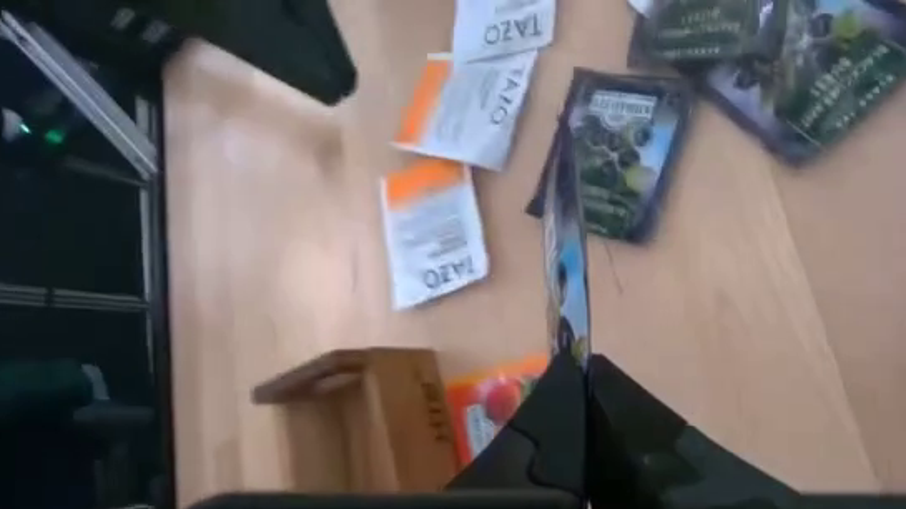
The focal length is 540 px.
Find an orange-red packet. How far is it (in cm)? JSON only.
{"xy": [484, 393], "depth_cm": 27.2}
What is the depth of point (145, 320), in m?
0.474
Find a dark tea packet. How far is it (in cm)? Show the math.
Position in the image: (625, 115)
Edge pixels: (591, 232), (638, 76)
Apparent size = sqrt((638 - 591)^2 + (232 - 76)^2) = 163 px
Actual size ≈ 7.5 cm
Distance from the camera = focal length * actual size / apparent size = 540 * 7.5 / 163 = 24.8 cm
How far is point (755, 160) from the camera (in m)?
0.218
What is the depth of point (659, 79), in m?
0.241
